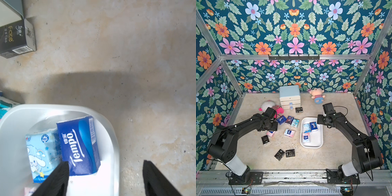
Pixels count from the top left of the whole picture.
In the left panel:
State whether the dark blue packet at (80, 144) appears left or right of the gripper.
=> left
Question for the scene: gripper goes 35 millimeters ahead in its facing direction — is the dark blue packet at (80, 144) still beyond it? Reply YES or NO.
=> YES
